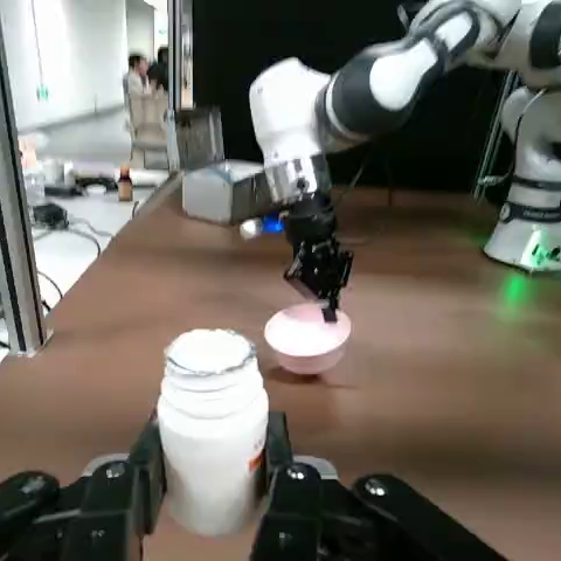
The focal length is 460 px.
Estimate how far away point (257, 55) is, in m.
1.546
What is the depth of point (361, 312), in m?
0.844
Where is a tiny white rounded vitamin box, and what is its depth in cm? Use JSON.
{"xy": [210, 427], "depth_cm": 12.3}
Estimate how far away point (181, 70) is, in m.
1.548
